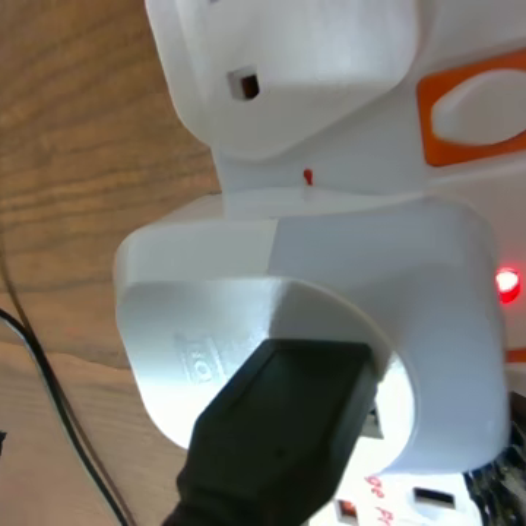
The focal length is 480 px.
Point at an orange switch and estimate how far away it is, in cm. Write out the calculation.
Location: (488, 107)
Opposite edges: (484, 61), (507, 153)
Apparent size = √((507 − 484)² + (153 − 61)²) = 95 px
Physical size ≈ 1.5 cm
Distance = focal length × physical size / apparent size = 480 × 1.5 / 95 = 7.6 cm
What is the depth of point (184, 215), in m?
0.090
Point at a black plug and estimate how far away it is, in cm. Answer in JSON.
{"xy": [284, 424], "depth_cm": 5.2}
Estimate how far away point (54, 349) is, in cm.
21.3
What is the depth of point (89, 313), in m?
0.190
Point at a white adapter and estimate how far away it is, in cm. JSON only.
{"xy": [329, 292], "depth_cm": 6.5}
